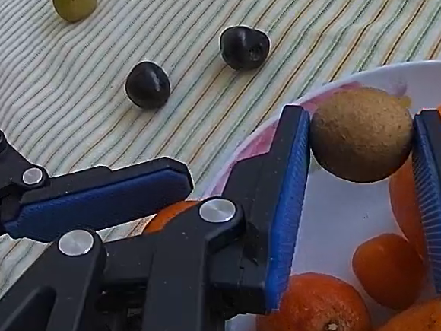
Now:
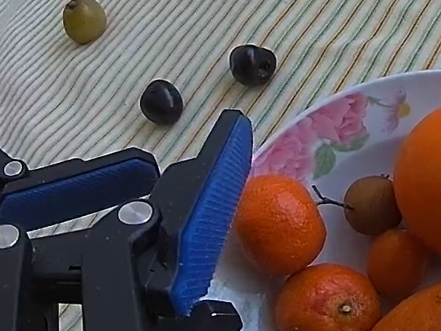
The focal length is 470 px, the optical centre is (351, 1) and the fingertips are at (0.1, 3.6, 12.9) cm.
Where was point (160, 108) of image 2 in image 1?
[145, 91]
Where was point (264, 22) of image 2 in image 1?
[260, 2]
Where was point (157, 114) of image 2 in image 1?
[142, 98]
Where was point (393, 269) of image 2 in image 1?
[385, 281]
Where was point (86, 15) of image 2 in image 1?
out of view
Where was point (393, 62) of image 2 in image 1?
[395, 48]
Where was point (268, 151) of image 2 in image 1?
[254, 142]
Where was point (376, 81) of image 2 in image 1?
[376, 70]
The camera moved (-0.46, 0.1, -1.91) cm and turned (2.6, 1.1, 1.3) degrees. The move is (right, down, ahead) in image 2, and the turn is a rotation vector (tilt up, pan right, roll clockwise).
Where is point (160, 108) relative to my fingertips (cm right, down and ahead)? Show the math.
Match in image 1: (145, 91)
Lens distortion: large, but it mostly cancels out here
Without the rotation = (145, 91) rotated by (-2.6, -1.1, -1.3) degrees = (134, 119)
Disparity in x = 134 - 160 = -26 px
Pixels from centre = 134 - 351 = -217 px
Depth = (focal length × move right - pixels from centre × move ahead) / disparity = (470 × (-0.46) - (-217) × (-1.91)) / (-26) = (-216.2 - 414.47) / (-26) = -630.67 / (-26) = 24.3 cm
Right of the camera ≈ -10.7 cm
Down from the camera ≈ 5.9 cm
Offset = (right, down, depth) - fingertips = (-10.7, 5.9, 24.3) - (0.1, 3.6, 12.9) = (-10.8, 2.3, 11.4) cm
Is that point where the fingertips would close? no
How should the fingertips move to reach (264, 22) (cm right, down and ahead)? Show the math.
Match in image 1: (260, 2)
Lens distortion: too large to triangulate
Estimated depth ≈ 28.8 cm
Right of the camera = (x - centre x) × depth / focal length = (264 - 351) × 28.8 / 470 = -5.3 cm
Down from the camera = (y - centre y) × depth / focal length = (22 - 1) × 28.8 / 470 = 1.3 cm
Offset = (right, down, depth) - fingertips = (-5.3, 1.3, 28.8) - (0.1, 3.6, 12.9) = (-5.4, -2.3, 15.9) cm
Is that point where the fingertips would close? no
